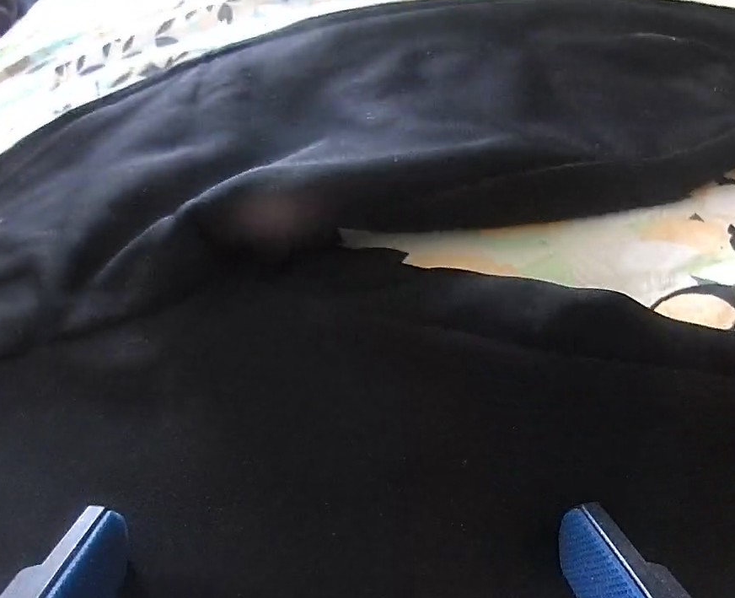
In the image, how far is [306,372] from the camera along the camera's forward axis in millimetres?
127

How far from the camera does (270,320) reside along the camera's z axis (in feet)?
0.455

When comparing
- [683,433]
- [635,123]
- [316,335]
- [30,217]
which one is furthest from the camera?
[30,217]

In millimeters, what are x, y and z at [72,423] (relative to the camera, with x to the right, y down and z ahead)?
(-83, 33, 125)

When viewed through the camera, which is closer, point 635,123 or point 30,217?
point 635,123

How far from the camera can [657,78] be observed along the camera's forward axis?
20.2 cm

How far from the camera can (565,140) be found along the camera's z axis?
0.559 ft

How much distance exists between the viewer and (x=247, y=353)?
13.2cm

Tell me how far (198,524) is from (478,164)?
0.407ft

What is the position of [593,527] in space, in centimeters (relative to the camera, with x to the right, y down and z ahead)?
(4.4, 4.2, 8.6)

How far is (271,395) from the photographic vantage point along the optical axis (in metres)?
0.124

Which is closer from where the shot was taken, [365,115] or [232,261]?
[232,261]

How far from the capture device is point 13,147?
275 mm

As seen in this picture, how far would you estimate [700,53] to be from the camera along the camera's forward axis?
21.5cm

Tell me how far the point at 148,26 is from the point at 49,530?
40.5 centimetres

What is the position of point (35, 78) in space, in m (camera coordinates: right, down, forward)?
(-0.300, -0.216, 0.381)

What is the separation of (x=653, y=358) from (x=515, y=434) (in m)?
0.043

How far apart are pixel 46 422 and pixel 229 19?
1.000ft

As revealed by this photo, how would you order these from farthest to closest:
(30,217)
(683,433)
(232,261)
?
(30,217) → (232,261) → (683,433)

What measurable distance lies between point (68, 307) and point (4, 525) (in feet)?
0.243

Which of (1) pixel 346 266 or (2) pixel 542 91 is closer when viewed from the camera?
(1) pixel 346 266

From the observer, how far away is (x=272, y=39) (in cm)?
28.1

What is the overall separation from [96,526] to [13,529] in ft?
0.130
